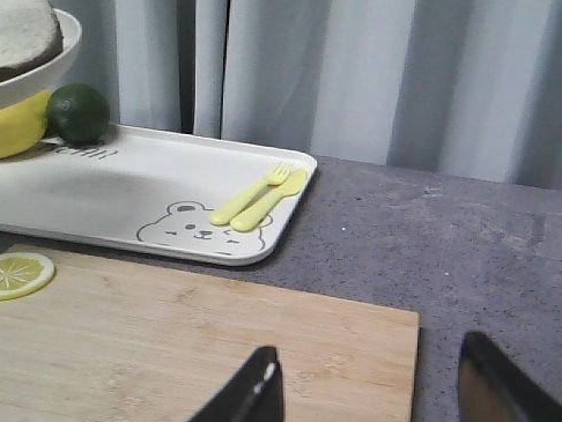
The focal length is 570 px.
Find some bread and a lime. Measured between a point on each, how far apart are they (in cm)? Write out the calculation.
Bread: at (29, 34), depth ≈ 40.1 cm
Lime: at (79, 112), depth ≈ 64.2 cm
Difference across the image ≈ 8.5 cm
Depth difference = 64.2 - 40.1 = 24.1 cm
Total distance = √(difference across the image² + depth difference²) = √(8.5² + 24.1²) = 25.6 cm
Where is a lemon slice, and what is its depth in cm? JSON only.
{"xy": [24, 273], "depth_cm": 41.5}
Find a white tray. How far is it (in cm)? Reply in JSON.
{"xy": [142, 192], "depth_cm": 58.5}
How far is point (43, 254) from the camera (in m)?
0.444
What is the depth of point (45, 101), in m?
0.654
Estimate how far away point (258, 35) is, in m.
0.700
